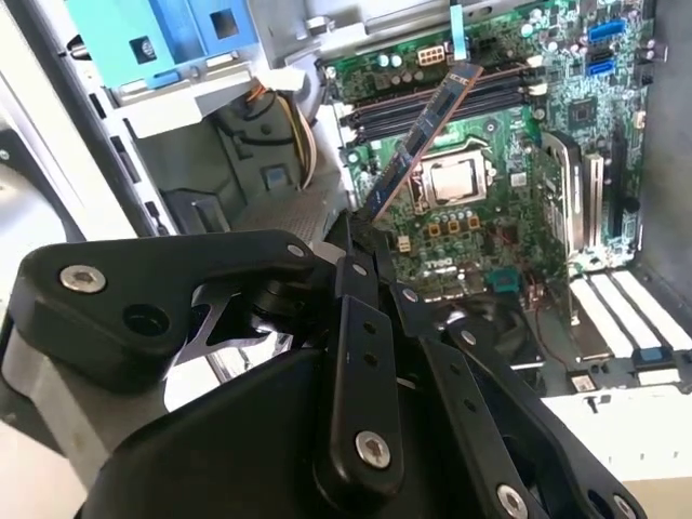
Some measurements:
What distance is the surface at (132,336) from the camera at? 65 mm
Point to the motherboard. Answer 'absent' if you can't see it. (509,234)
